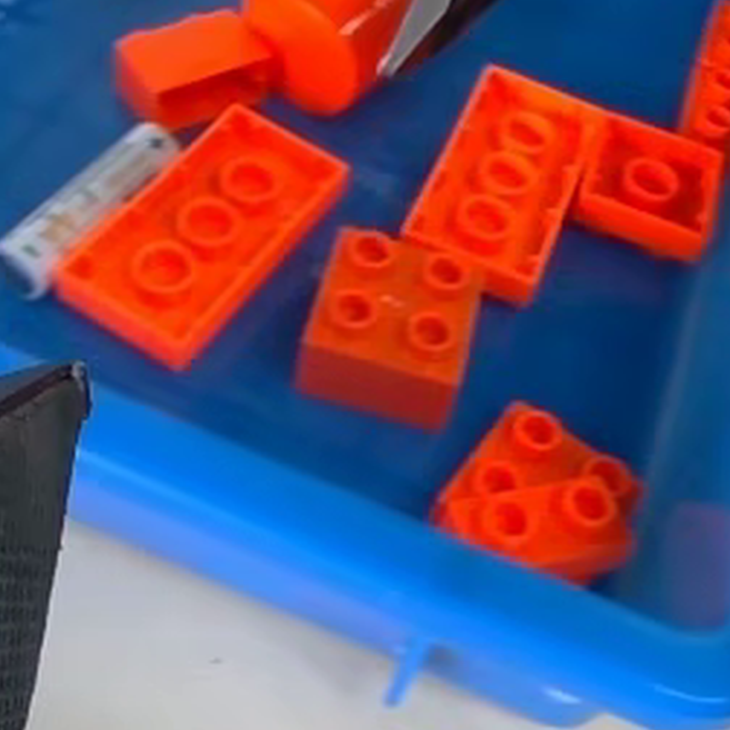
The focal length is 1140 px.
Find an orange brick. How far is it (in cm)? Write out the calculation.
Pixel: (386, 343)
Endpoints: (366, 409), (416, 249)
Apparent size = √((416 − 366)² + (409 − 249)²) = 168 px
True size ≈ 3.3 cm
Depth = focal length × true size / apparent size = 1140 × 3.3 / 168 = 22.4 cm
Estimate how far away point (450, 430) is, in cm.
22.1
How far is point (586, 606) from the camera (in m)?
0.147
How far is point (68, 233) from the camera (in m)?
0.218
